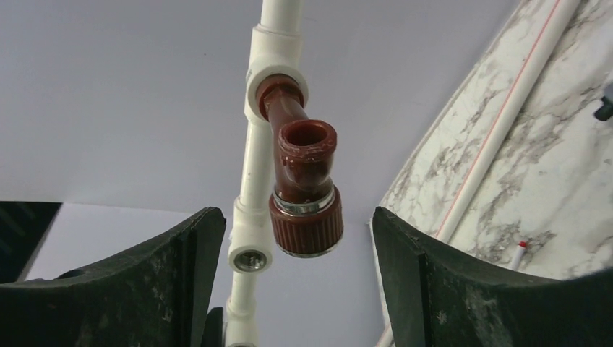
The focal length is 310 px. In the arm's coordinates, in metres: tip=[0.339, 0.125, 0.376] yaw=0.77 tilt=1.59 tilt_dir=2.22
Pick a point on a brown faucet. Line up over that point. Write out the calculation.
Brown faucet: at (305, 196)
Going straight down, the gripper lands at: (297, 214)
Gap right in the image ≈ 0.014 m
Gap up in the image ≈ -0.001 m
Image right, in the arm's axes = (cos(yaw), sin(yaw)) = (cos(0.77), sin(0.77)) = (0.718, 0.696)
Image up, in the arm's axes = (-sin(yaw), cos(yaw)) = (-0.696, 0.718)
Move = gap right * image right + gap up * image up = 0.014 * (0.718, 0.696) + (-0.001) * (-0.696, 0.718) = (0.011, 0.009) m
Target = tip + move = (0.339, 0.125) + (0.011, 0.009) = (0.350, 0.134) m
Distance to move = sqrt(0.011^2 + 0.009^2) = 0.014 m
Already lined up (within 0.02 m)? 0.014 < 0.02, so yes
